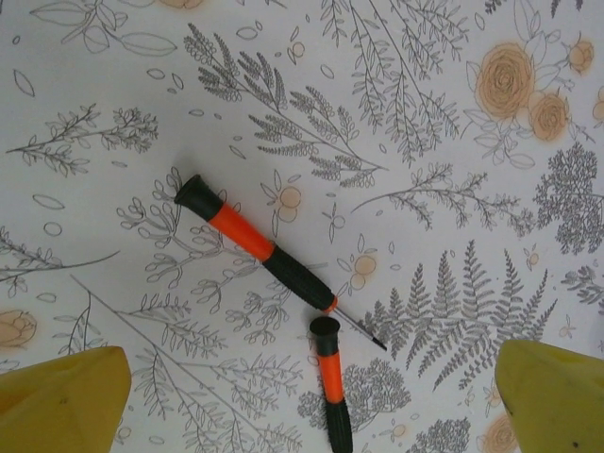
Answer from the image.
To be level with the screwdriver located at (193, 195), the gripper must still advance 7 cm.
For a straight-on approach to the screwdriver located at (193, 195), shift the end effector 5 cm left and 2 cm up.
